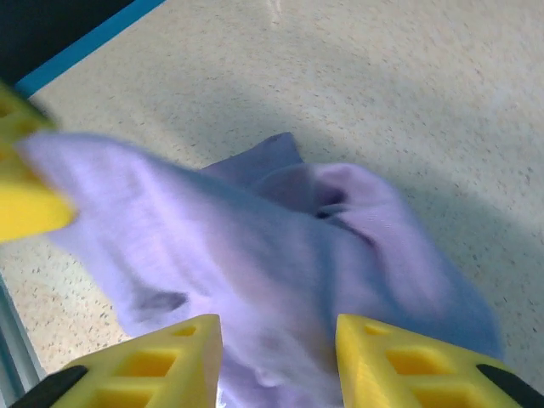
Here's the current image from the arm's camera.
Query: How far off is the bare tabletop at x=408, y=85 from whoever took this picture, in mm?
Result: 379mm
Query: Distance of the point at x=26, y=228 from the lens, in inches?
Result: 4.4in
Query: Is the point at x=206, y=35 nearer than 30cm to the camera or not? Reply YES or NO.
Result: NO
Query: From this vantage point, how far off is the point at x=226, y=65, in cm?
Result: 45.9cm
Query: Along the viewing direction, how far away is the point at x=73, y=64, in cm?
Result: 54.7cm
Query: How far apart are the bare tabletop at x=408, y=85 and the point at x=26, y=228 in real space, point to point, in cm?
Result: 38.7cm
